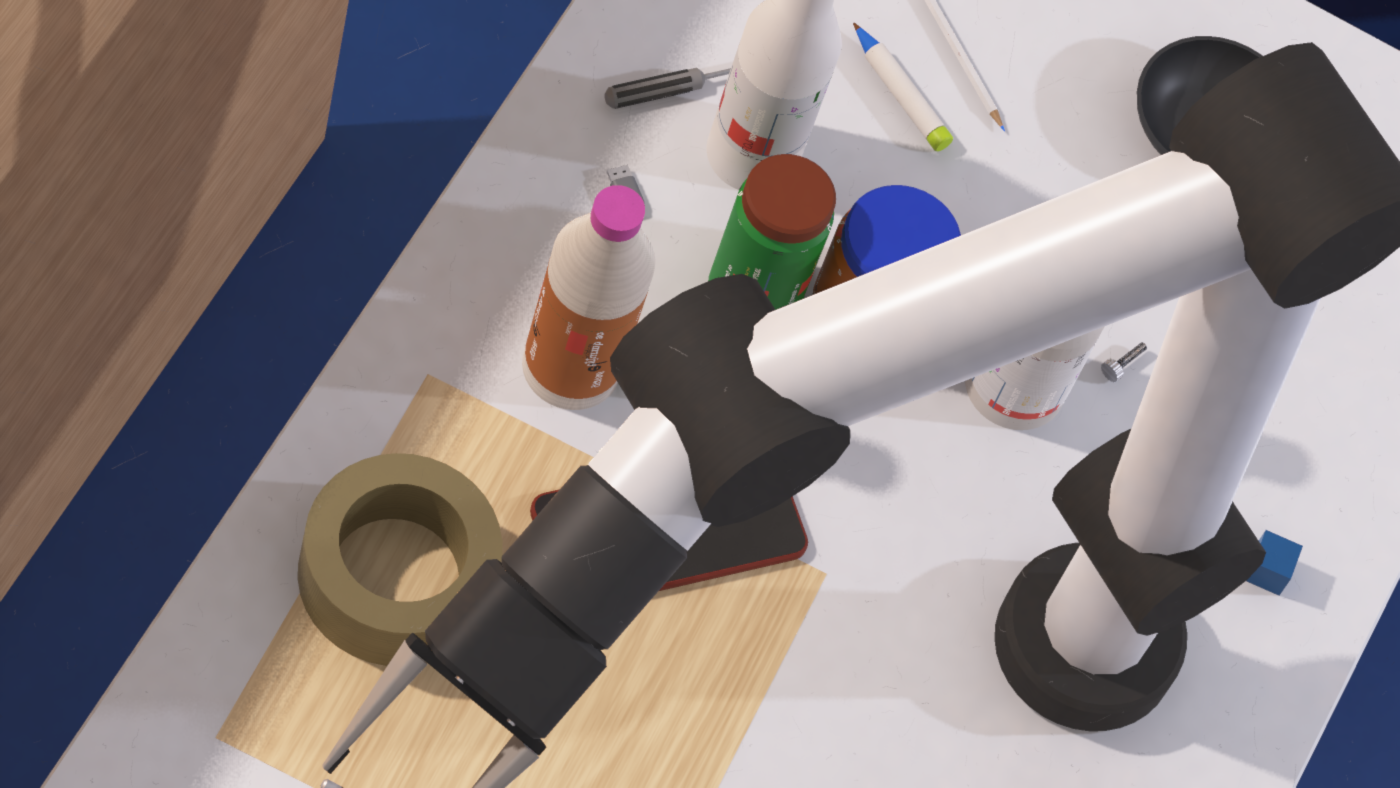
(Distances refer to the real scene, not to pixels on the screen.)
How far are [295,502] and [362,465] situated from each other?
6.0cm

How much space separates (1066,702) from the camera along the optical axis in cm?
250.3

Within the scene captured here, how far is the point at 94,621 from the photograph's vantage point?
335.7cm

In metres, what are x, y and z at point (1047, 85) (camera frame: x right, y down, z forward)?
(0.226, -0.200, 2.742)

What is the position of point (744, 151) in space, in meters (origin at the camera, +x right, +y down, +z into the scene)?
(0.028, -0.151, 2.627)

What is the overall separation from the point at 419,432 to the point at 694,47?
13.27 inches

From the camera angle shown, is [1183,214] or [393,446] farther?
[393,446]

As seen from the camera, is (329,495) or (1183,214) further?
(329,495)

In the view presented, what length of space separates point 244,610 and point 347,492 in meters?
0.09

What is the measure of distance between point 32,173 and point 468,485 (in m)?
0.47

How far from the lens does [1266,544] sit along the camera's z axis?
258.3 centimetres

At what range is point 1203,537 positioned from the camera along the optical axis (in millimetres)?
2347

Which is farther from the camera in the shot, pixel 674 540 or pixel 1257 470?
pixel 1257 470

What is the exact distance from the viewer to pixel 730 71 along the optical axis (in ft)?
8.54

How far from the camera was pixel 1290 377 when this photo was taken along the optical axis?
2.67 m

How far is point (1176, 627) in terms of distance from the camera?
2535mm

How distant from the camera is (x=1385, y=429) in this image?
2665 millimetres
